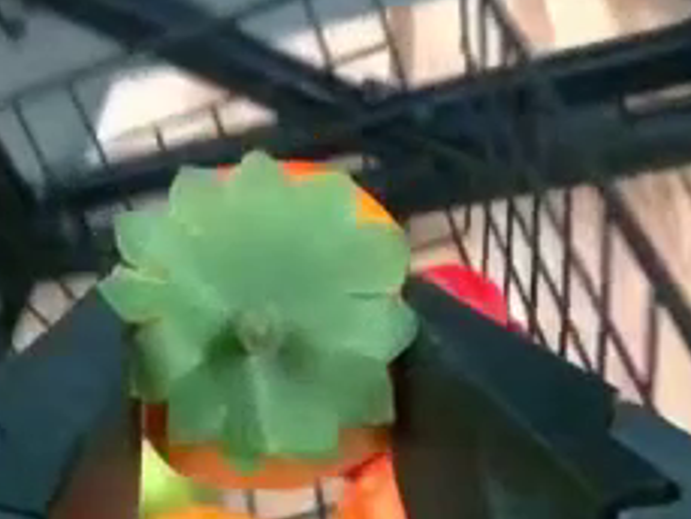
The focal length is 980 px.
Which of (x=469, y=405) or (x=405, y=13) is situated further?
(x=405, y=13)

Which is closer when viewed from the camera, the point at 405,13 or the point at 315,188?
the point at 315,188

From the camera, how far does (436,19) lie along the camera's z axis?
557 mm

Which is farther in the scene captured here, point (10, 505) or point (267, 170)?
point (267, 170)

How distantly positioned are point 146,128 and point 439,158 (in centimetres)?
19.0

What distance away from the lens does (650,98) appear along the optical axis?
440 millimetres

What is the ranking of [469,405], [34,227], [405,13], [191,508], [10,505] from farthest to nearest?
[405,13] → [34,227] → [191,508] → [469,405] → [10,505]

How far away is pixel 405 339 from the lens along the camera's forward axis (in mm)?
96

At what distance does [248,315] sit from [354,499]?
0.631ft

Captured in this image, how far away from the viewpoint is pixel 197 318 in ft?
0.311

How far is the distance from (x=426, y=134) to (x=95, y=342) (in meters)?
0.354

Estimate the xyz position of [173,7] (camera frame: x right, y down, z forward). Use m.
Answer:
(-0.071, -0.104, 0.390)

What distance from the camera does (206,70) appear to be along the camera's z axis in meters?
0.396

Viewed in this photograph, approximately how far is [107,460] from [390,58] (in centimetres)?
48.2

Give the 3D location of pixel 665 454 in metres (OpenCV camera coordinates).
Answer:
(0.021, 0.013, 0.073)

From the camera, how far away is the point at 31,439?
68 millimetres

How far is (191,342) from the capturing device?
94 mm

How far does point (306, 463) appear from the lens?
0.096 m

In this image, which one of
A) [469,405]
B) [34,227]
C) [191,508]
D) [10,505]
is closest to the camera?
[10,505]

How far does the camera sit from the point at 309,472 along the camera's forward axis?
0.322 ft

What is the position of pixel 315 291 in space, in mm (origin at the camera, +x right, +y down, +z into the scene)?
(-3, 3, 97)

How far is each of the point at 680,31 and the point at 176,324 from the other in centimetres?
39.9
